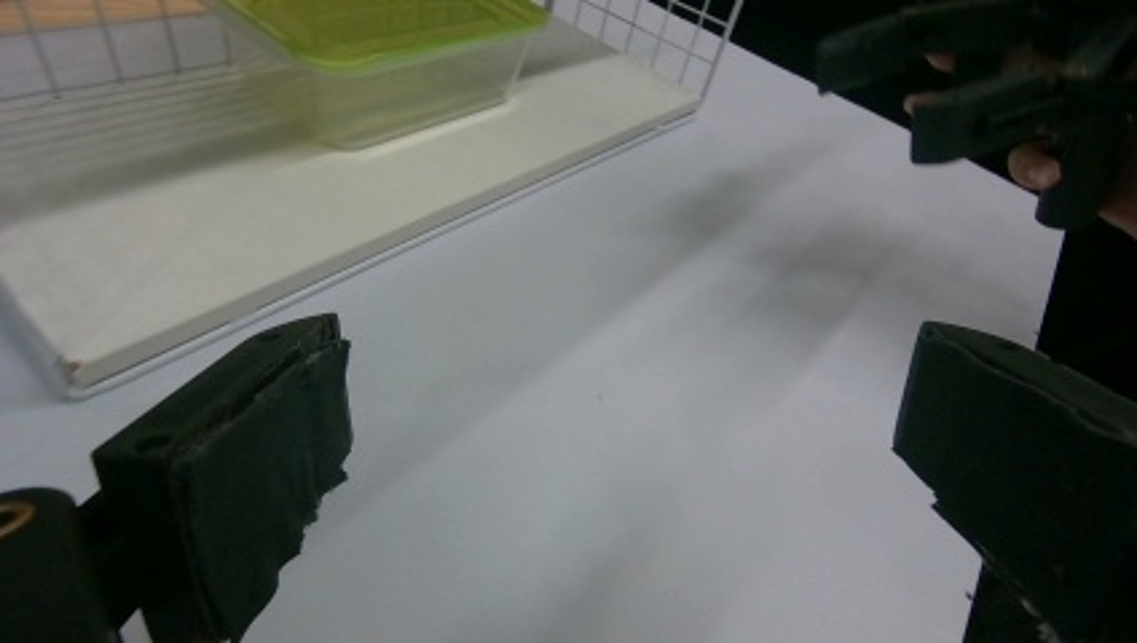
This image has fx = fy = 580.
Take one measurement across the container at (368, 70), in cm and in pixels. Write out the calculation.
Actual size ≈ 14.3 cm
Edges: (242, 73), (516, 73)
Size in pixels = 516 - 242 = 274 px
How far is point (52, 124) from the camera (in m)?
0.24
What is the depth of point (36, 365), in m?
0.19
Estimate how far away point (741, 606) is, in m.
0.18
